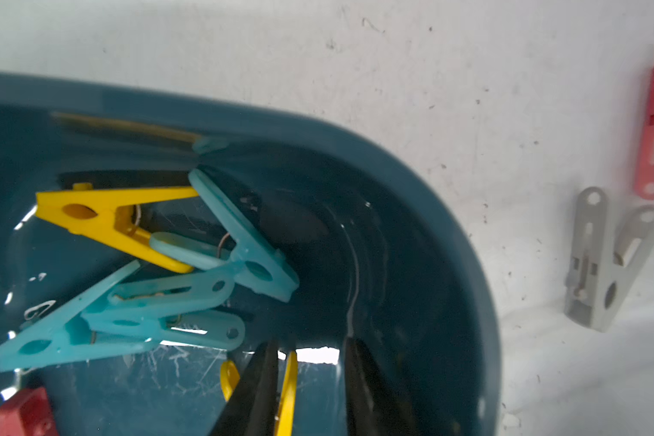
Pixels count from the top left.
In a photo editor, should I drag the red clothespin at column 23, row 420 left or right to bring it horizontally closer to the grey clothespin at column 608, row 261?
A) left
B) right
B
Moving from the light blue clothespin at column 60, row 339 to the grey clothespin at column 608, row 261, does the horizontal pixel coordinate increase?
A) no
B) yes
B
